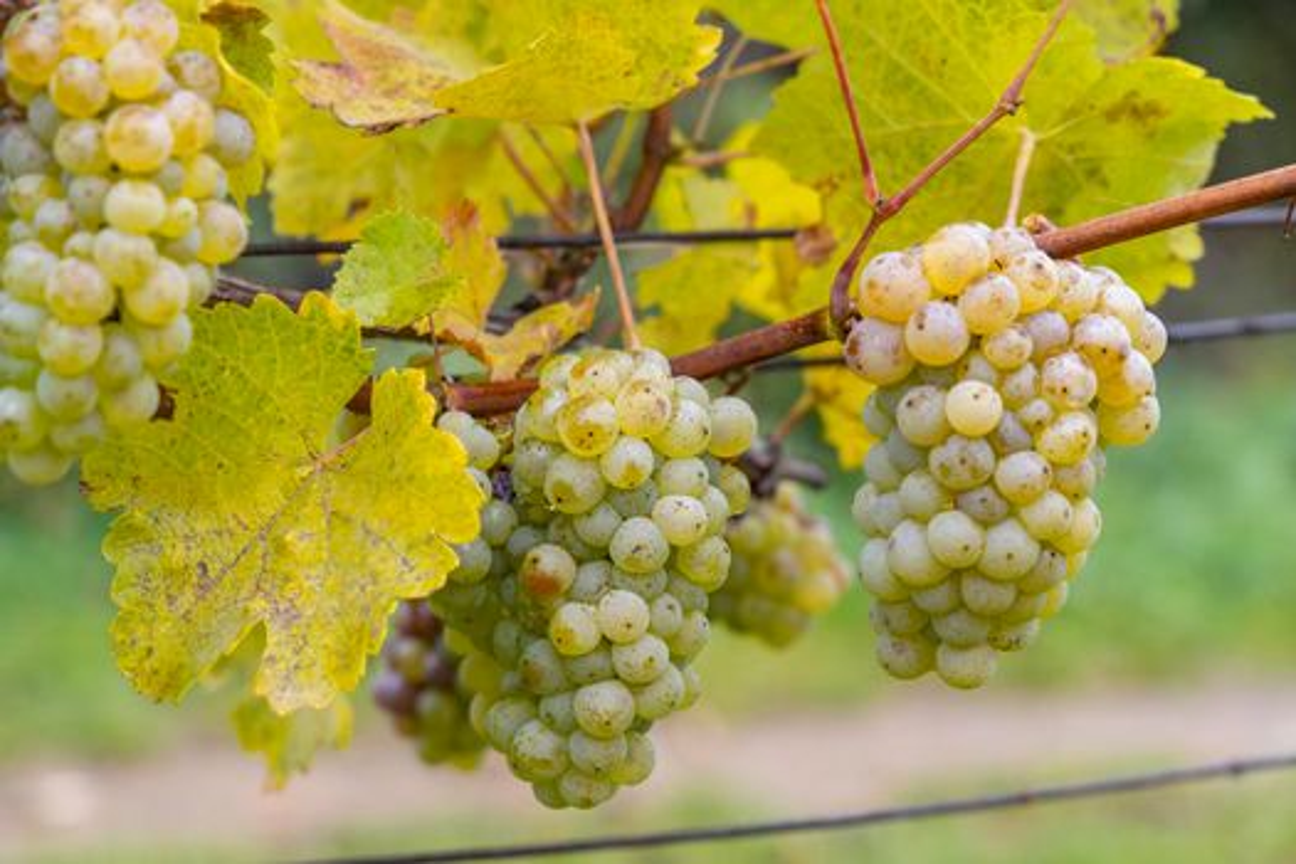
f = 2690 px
### what's the real distance the grape leaf at [277, 507] to the grape stem at [608, 235]
[cm] Return JSON.
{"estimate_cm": 12.9}

### what's the real distance the spot at pixel [1038, 401] to the grape bunch at [988, 438]
[cm] Return JSON.
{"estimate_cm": 1.5}

### what's the real distance the spot at pixel [1124, 23] to the spot at pixel [667, 58]
[cm] Return JSON.
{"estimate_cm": 23.8}

